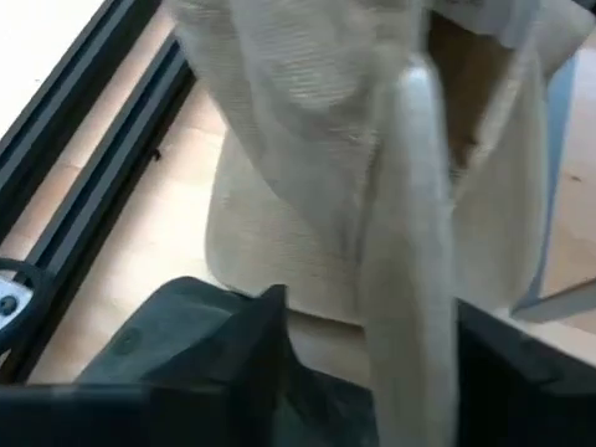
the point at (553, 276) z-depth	0.20 m
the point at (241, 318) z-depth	0.08 m
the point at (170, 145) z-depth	0.25 m
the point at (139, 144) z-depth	0.23 m
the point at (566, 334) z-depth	0.19 m
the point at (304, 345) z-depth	0.20 m
